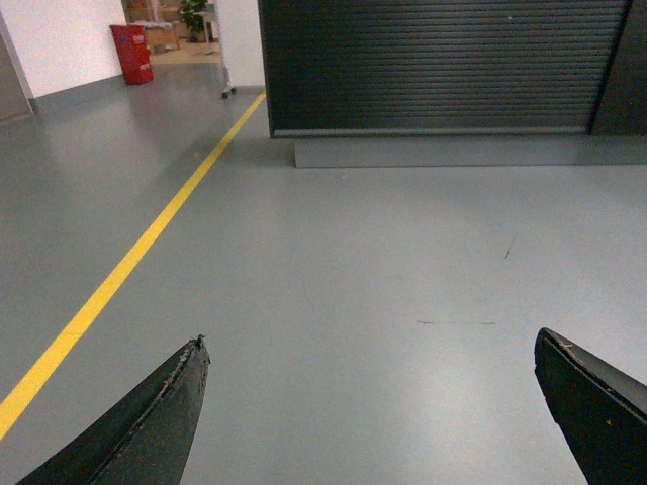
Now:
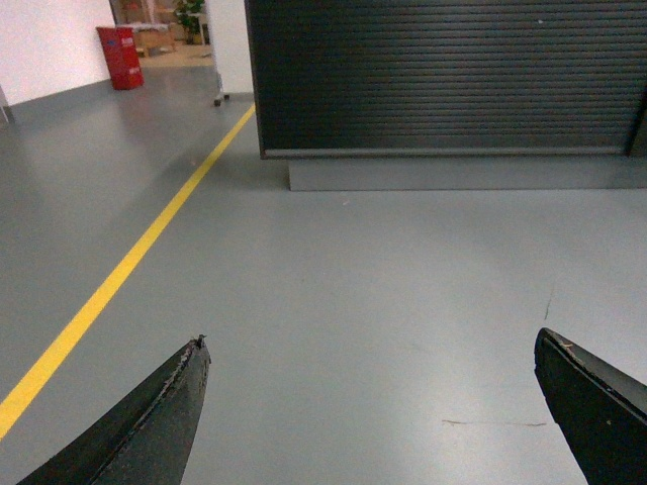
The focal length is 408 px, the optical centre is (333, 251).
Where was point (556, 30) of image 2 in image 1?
[526, 25]
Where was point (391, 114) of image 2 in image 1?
[385, 98]
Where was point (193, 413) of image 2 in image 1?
on the gripper
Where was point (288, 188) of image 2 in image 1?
[294, 165]
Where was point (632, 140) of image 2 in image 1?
[592, 121]
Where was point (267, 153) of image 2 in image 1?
[276, 133]
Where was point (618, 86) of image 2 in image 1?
[581, 73]
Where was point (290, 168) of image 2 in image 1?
[296, 147]
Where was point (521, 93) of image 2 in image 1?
[497, 80]
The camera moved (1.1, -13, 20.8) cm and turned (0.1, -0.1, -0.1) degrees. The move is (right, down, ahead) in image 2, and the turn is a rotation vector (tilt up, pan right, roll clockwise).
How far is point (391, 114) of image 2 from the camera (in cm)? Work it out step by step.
Same point in image 1: (385, 98)
Lens distortion: small
Corrected for the turn = (385, 98) rotated by (-0.1, 0.1, 0.1) degrees = (386, 99)
Disparity in y = 99 - 114 = -15 px
Pixels from centre = 99 - 251 = -152 px
Depth = (focal length * move down - pixels from centre * move ahead) / disparity = (408 * (-13) - (-152) * 20.8) / (-15) = (-5304 - (-3161.6)) / (-15) = -2142.4 / (-15) = 142.8 cm
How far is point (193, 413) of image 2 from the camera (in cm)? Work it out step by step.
Same point in image 1: it moves with the camera, so can't triangulate
Depth ~ 9.1 cm
